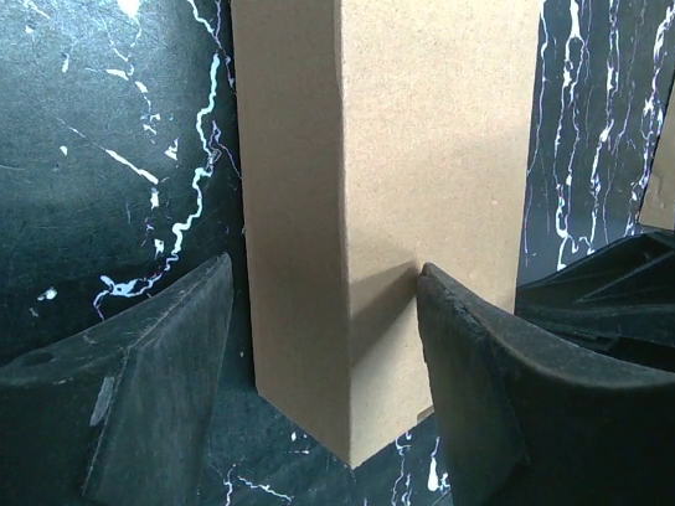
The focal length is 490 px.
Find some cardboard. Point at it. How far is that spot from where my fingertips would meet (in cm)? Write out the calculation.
Where the fingertips would meet: at (321, 273), depth ≈ 14.9 cm
Cardboard: at (387, 22), depth ≈ 12.0 cm
Ahead = object depth - fingertip depth = 12.0 - 14.9 = -2.9 cm
Right of the fingertips ≈ 1.7 cm
Down from the fingertips ≈ -6.6 cm
Straight-line distance = √(ahead² + right² + down²) = √((-2.9)² + 1.7² + (-6.6)²) = 7.4 cm
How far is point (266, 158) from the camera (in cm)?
14.5
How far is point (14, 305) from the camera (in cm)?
12.6
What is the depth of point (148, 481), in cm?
8.2
